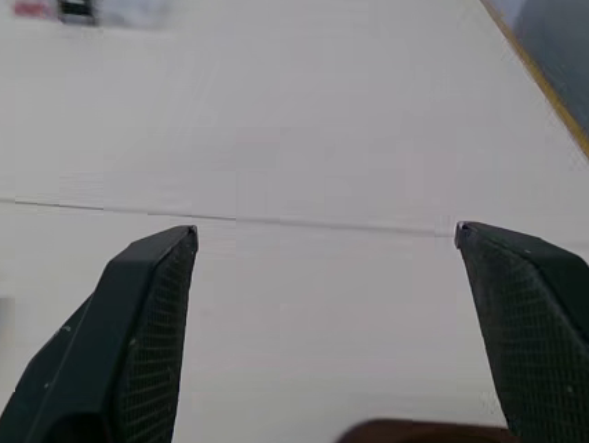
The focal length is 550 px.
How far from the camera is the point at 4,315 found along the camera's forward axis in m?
0.205

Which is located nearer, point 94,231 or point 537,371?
point 537,371

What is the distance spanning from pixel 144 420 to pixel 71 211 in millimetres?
209

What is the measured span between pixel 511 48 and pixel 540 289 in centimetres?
44.6

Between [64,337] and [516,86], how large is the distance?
1.362 ft

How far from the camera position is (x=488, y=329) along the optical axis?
0.093 metres

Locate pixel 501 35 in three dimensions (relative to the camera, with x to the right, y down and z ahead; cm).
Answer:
(18.4, -16.6, 48.2)

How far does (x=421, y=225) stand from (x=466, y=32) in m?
0.274

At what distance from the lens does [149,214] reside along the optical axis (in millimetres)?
261

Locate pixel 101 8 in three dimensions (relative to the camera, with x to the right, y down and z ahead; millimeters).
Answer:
(-152, -167, 413)

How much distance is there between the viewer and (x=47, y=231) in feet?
0.799

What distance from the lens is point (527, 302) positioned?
7.8cm

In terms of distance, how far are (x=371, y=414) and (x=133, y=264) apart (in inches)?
5.59

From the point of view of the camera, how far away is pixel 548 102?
1.309ft

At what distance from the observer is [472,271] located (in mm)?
100

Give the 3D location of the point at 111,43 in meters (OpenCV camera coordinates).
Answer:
(-0.133, -0.129, 0.381)

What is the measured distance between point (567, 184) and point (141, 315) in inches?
12.45

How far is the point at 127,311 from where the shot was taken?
6.8 cm

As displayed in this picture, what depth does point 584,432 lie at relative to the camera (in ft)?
0.213
